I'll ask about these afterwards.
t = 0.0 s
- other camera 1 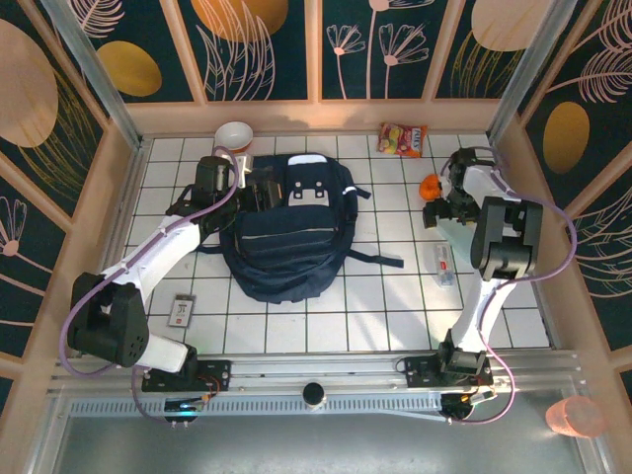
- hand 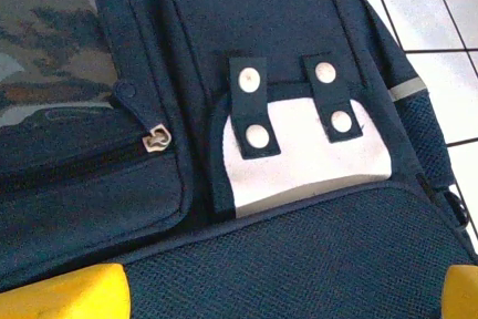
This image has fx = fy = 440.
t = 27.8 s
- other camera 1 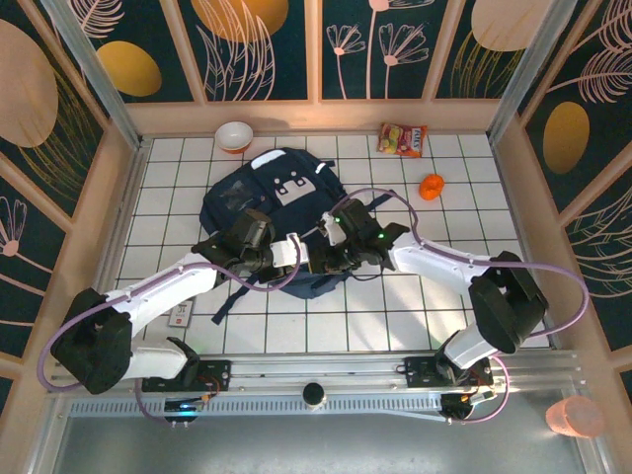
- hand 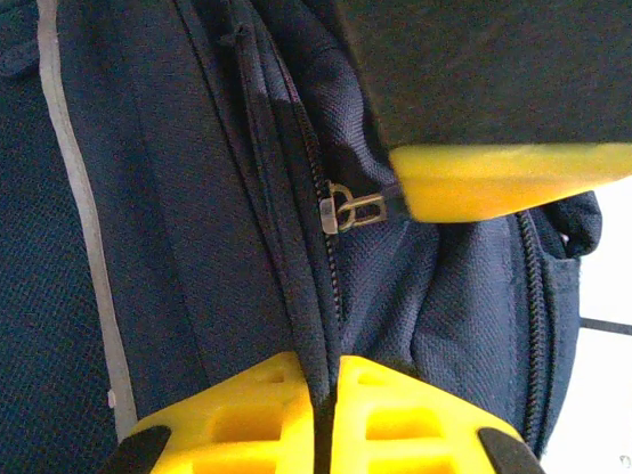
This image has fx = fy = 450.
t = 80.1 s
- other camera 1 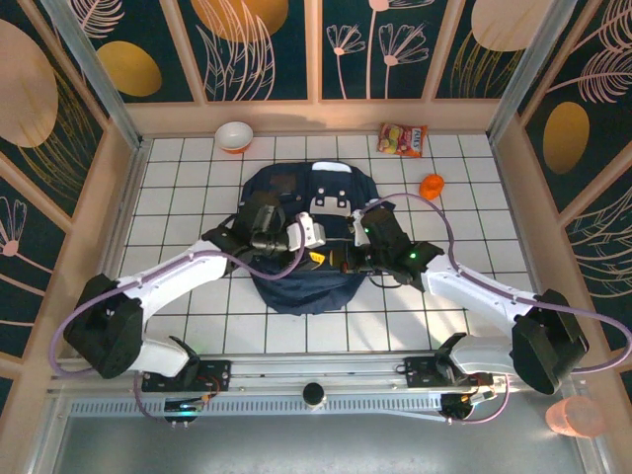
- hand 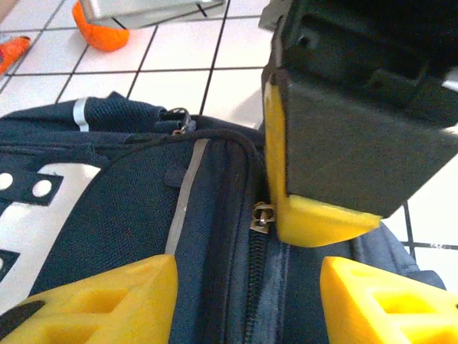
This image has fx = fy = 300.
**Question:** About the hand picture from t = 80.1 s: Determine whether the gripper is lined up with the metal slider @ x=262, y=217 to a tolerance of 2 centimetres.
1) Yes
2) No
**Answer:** 1

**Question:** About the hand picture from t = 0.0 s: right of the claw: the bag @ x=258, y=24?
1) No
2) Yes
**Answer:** 1

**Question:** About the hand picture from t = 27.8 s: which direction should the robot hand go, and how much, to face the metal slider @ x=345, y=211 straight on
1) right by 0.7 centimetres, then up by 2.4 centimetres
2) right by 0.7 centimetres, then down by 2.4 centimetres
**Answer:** 1

